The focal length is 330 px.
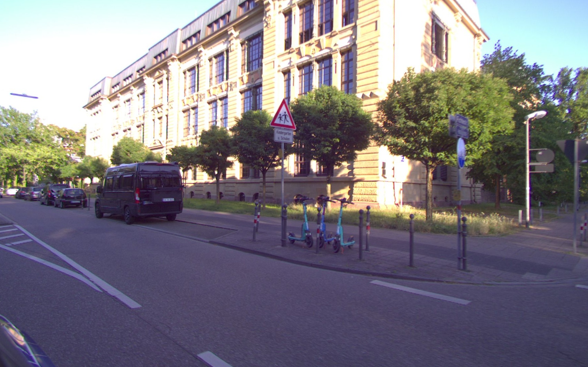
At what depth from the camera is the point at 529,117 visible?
541 inches

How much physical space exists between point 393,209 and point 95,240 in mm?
15468

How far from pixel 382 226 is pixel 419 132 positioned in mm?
3987

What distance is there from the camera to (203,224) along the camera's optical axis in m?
14.8

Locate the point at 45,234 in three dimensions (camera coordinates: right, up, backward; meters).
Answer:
(-8.41, -1.67, -11.06)

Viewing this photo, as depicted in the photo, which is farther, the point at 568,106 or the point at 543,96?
the point at 568,106

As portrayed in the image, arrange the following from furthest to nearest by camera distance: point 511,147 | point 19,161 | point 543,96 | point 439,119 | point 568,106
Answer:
point 568,106 → point 19,161 → point 543,96 → point 511,147 → point 439,119

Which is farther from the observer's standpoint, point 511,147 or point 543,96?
point 543,96

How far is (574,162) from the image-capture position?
8.82 meters

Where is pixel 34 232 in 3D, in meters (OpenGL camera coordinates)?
(-9.18, -1.67, -11.53)

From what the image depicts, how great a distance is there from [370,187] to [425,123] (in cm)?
868

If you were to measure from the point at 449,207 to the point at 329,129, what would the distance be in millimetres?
17277

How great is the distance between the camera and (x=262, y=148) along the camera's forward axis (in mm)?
17508

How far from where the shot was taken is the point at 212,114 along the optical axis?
35331mm

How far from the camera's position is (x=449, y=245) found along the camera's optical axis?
992 centimetres

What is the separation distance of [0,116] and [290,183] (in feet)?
185

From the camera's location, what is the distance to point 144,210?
13079 millimetres

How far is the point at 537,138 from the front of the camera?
771 inches

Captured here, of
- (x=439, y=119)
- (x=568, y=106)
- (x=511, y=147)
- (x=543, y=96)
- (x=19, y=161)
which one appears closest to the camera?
(x=439, y=119)

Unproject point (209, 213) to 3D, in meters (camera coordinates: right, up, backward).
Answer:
(-5.37, -1.85, -20.90)

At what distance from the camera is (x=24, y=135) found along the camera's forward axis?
168 ft

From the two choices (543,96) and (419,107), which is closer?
(419,107)

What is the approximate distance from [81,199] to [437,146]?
21694mm
